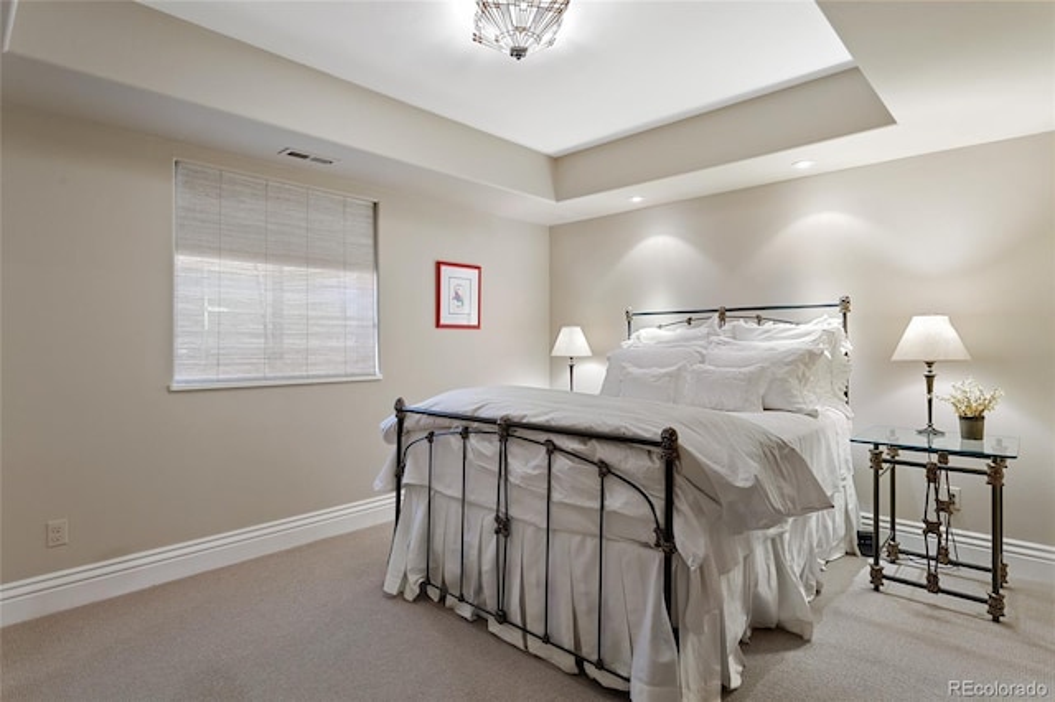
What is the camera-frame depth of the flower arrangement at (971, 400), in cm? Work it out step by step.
Opposite edges: (939, 398), (1001, 398)
Actual size parallel to the image plane ≈ 32.5 cm
Size in pixels = 1001 - 939 = 62 px
Focal length ≈ 540 px
Distance = focal length * actual size / size in pixels = 540 * 32.5 / 62 = 283.1 cm
